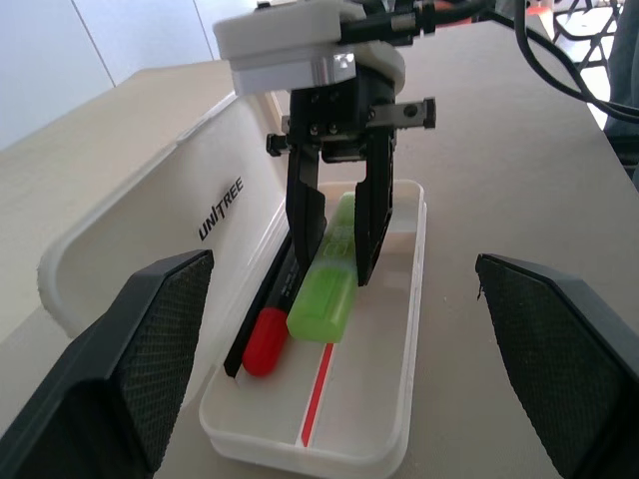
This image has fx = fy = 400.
> distance from camera to the red marker seen at x=265, y=339?
Options: 13.1 centimetres | 18.8 centimetres
18.8 centimetres
> Depth to point x=537, y=109, please.
Options: 35.0 centimetres | 16.5 centimetres
35.0 centimetres
> Based on this photo, what's the distance between the red marker seen at x=265, y=339 and point x=537, y=109?
Options: 32.3 centimetres | 69.7 centimetres
32.3 centimetres
